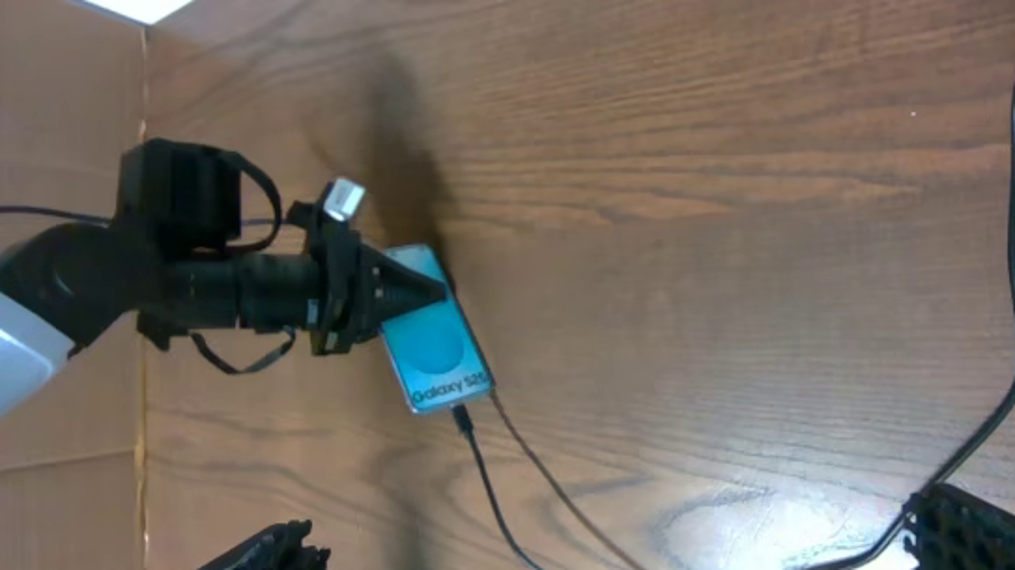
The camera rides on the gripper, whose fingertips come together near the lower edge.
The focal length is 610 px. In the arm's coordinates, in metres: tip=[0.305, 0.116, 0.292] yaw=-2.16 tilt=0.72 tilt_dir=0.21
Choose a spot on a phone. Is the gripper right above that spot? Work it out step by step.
Phone: pixel (438, 363)
Spot straight below the gripper: (868, 419)
Error right in the picture ≈ -0.312 m
Error up in the picture ≈ 0.031 m
Picture right, in the arm's axes = (cos(yaw), sin(yaw)) = (cos(-2.16), sin(-2.16)) = (-0.556, -0.831)
Picture up, in the arm's axes = (-sin(yaw), cos(yaw)) = (0.831, -0.556)
Move = error right * picture right + error up * picture up = -0.312 * (-0.556, -0.831) + 0.031 * (0.831, -0.556) = (0.199, 0.242) m
Goal = tip + move = (0.305, 0.116) + (0.199, 0.242) = (0.504, 0.358) m
Distance to move = sqrt(0.199^2 + 0.242^2) = 0.313 m
Lined up (within 0.02 m)? 0.313 >= 0.02, so no
